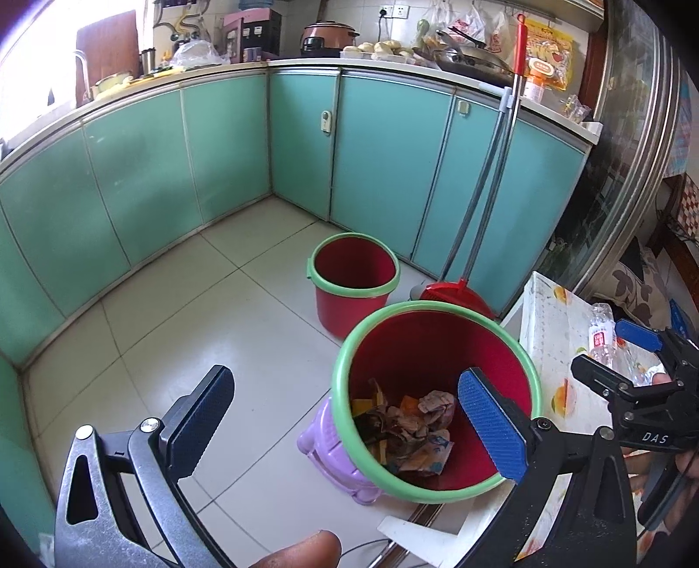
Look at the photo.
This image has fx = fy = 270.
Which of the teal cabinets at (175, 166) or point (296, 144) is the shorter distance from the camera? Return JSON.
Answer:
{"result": "teal cabinets at (175, 166)"}
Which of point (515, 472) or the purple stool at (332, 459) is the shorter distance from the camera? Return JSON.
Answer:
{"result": "point (515, 472)"}
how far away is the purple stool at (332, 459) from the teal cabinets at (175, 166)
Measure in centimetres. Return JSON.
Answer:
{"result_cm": 114.4}
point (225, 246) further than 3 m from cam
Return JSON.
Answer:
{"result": false}
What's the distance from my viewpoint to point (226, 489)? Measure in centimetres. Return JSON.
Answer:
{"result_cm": 49.3}
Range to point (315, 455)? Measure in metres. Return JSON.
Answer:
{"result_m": 0.526}
